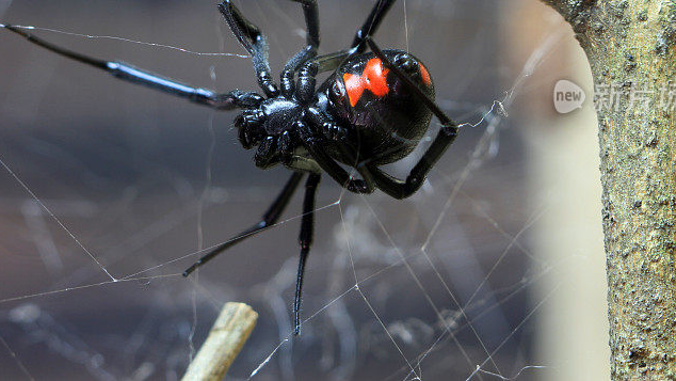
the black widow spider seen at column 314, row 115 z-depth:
7.2 cm
